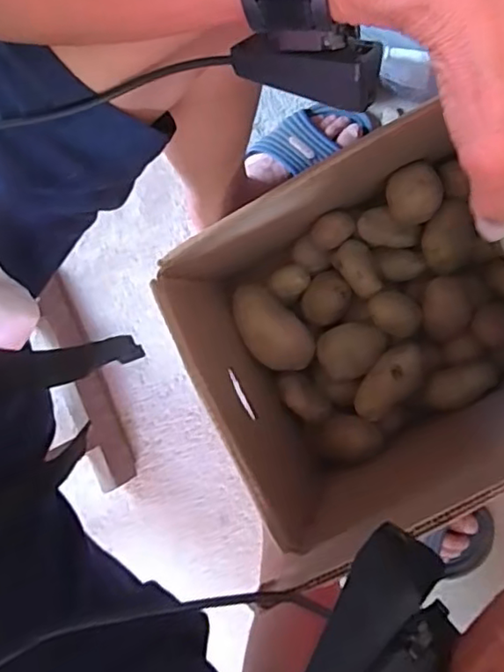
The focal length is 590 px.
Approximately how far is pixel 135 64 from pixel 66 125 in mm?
54

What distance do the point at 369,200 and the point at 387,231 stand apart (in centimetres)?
5.9

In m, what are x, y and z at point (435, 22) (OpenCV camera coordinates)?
(0.069, -0.119, 0.194)

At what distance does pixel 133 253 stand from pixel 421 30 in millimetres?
645

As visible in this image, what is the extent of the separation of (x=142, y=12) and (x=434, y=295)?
0.484 meters

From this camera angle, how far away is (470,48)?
0.643 feet

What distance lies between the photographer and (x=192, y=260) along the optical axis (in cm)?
55.3

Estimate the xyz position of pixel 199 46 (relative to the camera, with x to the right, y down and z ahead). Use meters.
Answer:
(-0.029, -0.161, 0.299)

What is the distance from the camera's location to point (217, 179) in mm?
546

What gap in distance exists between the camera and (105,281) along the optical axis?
815mm

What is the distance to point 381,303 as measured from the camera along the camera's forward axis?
634 millimetres

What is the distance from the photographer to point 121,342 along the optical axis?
547mm

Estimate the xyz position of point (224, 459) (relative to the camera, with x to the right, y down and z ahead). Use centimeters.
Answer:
(-2.8, 14.0, 79.9)

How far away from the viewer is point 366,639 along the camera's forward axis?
0.251m

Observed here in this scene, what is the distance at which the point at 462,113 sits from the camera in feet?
0.715

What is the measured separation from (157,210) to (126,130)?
443 millimetres

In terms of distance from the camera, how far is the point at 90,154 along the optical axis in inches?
13.79

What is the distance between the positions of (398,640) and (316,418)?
448 mm
